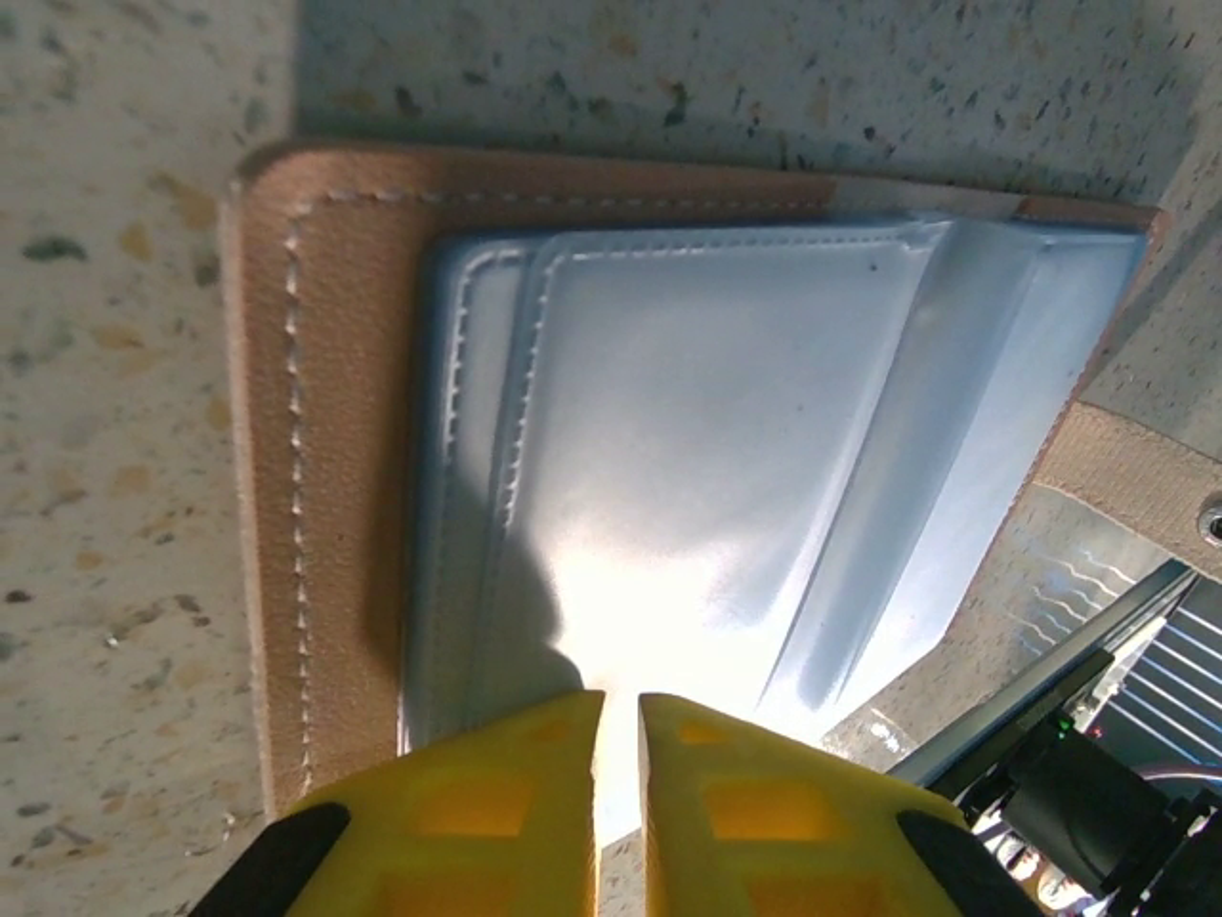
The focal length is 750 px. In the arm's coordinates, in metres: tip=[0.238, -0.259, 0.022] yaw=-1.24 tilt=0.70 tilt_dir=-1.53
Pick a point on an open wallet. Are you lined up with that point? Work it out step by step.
Open wallet: at (344, 421)
Where the gripper would land if lowered straight down: (566, 668)
Gap right in the picture: about -0.020 m
Gap up in the picture: about 0.051 m
Picture right, in the arm's axes = (cos(yaw), sin(yaw)) = (cos(-1.24), sin(-1.24)) = (0.325, -0.946)
Picture up, in the arm's axes = (-sin(yaw), cos(yaw)) = (0.946, 0.325)
Move = gap right * picture right + gap up * picture up = -0.020 * (0.325, -0.946) + 0.051 * (0.946, 0.325) = (0.042, 0.035) m
Target = tip + move = (0.238, -0.259) + (0.042, 0.035) = (0.280, -0.224) m
Distance to move = sqrt(0.042^2 + 0.035^2) = 0.055 m
Lined up (within 0.02 m)? 0.055 >= 0.02, so no
